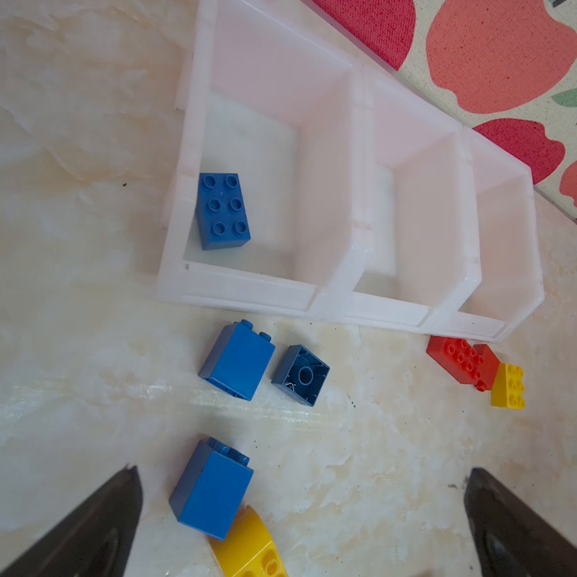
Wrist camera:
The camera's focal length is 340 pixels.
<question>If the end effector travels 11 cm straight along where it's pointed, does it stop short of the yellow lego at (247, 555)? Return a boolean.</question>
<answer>false</answer>
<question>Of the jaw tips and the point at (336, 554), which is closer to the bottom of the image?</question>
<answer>the point at (336, 554)</answer>
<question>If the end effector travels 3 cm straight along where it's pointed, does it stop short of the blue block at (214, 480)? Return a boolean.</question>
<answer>true</answer>
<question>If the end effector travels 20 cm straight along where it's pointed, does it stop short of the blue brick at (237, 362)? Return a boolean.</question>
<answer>false</answer>
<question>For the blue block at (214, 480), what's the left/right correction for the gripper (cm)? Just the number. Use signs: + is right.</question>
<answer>-5.2</answer>
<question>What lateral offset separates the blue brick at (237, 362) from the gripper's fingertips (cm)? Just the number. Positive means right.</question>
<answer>-4.2</answer>
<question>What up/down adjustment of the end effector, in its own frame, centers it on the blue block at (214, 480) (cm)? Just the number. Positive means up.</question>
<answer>-9.3</answer>
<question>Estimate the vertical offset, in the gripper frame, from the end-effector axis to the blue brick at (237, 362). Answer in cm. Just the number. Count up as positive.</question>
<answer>-4.6</answer>
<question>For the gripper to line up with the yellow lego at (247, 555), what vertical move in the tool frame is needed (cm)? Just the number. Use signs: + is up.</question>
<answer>-12.7</answer>
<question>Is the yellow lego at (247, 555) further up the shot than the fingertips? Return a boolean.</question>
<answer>false</answer>
